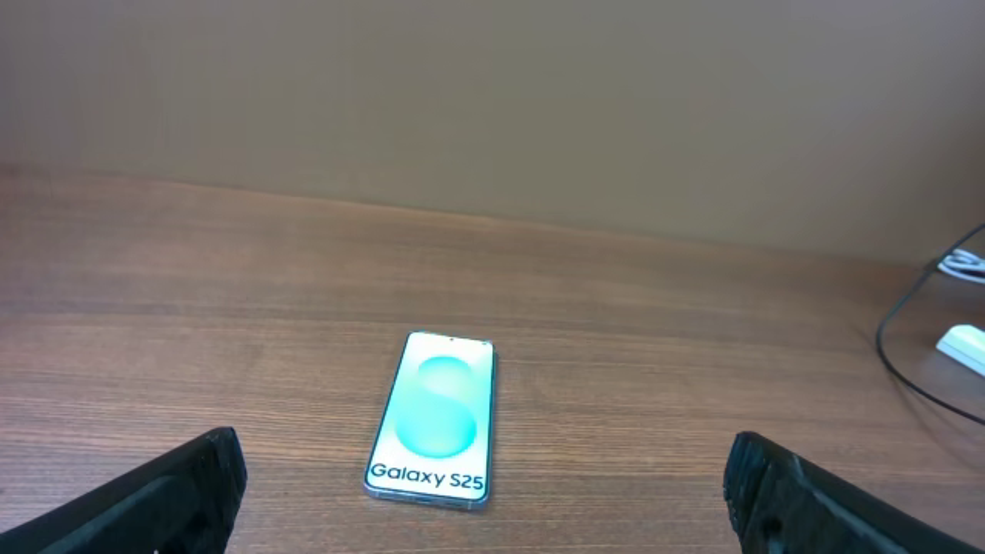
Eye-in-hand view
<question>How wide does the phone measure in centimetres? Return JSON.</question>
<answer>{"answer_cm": 6.9}</answer>
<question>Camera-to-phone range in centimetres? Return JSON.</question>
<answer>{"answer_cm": 28.9}</answer>
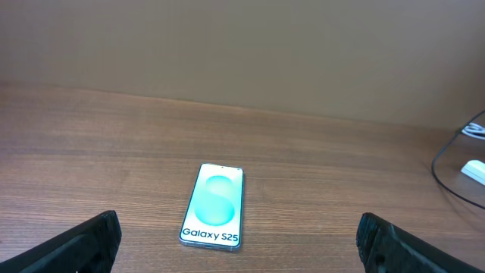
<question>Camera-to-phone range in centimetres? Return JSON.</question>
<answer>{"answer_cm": 28.9}</answer>
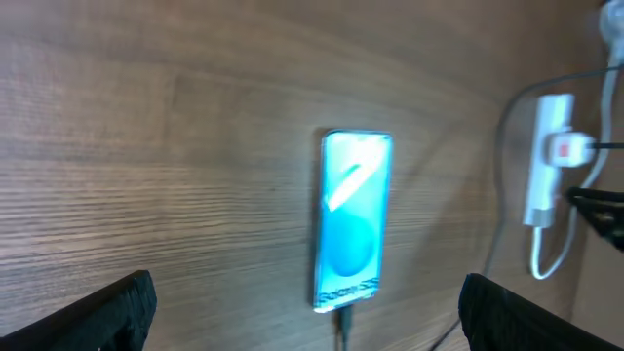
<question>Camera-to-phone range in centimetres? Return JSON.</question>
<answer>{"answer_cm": 24.7}</answer>
